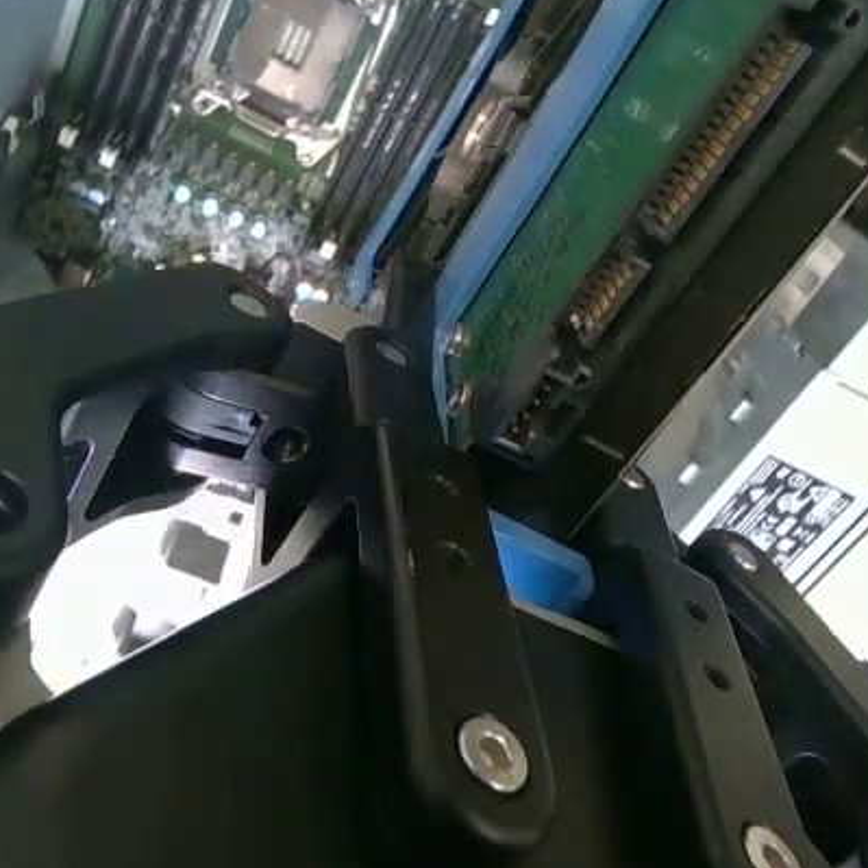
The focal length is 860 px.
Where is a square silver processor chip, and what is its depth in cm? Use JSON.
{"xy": [299, 35], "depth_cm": 40.8}
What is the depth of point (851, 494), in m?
0.373
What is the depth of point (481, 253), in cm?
12.6
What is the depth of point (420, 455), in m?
0.093
